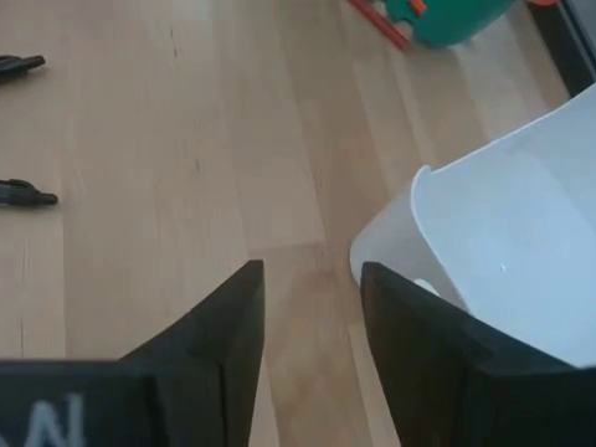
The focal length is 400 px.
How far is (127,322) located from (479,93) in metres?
0.297

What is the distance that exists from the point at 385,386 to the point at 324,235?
0.149 metres

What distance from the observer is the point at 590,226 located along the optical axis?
29.6 cm

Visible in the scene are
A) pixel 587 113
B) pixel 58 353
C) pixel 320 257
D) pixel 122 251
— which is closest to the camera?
pixel 58 353

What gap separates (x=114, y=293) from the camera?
0.630 feet

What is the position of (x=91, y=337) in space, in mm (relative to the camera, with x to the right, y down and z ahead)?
(-97, 53, 182)

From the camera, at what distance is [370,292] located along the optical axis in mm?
101

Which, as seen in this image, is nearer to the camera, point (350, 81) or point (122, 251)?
point (122, 251)

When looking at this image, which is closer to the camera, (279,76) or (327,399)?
(327,399)

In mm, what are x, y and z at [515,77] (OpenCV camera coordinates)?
(177, -119, 338)

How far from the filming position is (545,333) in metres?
0.258

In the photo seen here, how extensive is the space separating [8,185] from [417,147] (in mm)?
246

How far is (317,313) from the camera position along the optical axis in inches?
8.67

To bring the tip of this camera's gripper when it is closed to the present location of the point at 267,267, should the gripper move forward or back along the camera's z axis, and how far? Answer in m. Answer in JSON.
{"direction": "forward", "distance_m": 0.111}

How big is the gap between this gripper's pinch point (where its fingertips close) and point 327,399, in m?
0.120

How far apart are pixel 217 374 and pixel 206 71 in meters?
0.230

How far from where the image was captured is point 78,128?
0.705 ft

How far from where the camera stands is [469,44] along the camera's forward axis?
33.7cm

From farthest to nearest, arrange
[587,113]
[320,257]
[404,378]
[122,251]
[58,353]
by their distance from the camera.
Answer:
[587,113] > [320,257] > [122,251] > [58,353] > [404,378]

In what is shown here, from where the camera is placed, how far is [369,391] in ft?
0.703

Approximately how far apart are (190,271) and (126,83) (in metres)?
0.120

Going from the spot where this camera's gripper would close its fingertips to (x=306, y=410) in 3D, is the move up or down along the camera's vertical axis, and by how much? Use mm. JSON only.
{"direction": "down", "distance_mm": 75}

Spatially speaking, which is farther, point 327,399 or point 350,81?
point 350,81

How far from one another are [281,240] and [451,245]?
10.9 cm

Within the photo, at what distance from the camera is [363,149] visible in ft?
0.879

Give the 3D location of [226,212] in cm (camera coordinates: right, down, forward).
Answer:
(-4.0, -0.6, 22.4)

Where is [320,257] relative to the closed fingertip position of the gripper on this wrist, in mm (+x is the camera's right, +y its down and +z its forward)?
(10, 1, 123)
